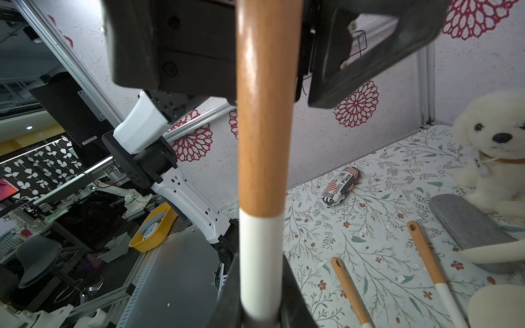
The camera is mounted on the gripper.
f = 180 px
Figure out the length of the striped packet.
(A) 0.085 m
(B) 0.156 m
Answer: B
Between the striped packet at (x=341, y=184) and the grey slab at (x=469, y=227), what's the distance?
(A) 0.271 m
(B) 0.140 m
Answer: A
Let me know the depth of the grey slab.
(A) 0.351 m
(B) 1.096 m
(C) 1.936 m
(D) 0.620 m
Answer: A
